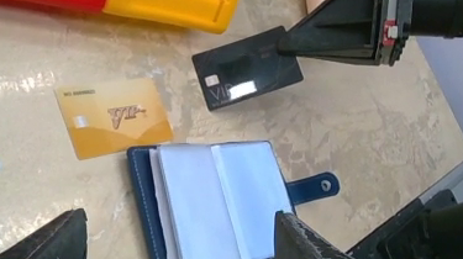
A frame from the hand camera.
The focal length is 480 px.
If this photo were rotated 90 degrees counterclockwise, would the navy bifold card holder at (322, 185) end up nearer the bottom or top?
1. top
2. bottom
1

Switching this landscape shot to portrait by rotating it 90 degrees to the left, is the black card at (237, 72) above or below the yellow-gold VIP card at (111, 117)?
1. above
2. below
1

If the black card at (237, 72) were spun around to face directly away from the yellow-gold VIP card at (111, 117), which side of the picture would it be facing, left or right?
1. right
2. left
1

